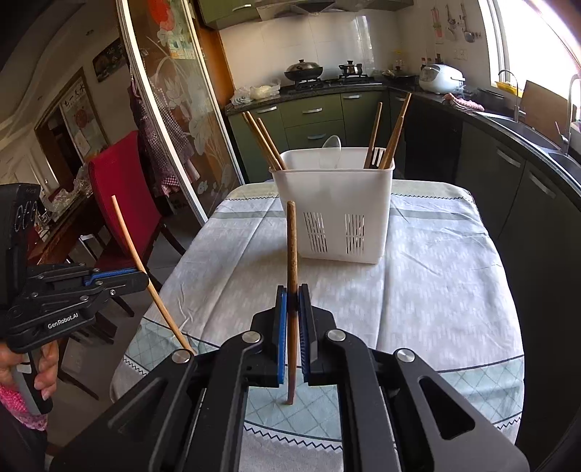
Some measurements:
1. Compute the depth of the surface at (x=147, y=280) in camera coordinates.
I'd estimate 17.2 centimetres.
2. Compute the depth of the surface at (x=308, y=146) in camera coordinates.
I'd estimate 168.8 centimetres.
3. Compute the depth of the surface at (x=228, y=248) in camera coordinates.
I'd estimate 41.4 centimetres.
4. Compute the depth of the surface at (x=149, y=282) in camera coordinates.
I'd estimate 17.3 centimetres.
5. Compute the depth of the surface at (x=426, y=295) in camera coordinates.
I'd estimate 25.6 centimetres.
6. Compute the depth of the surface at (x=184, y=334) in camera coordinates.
I'd estimate 29.2 centimetres.
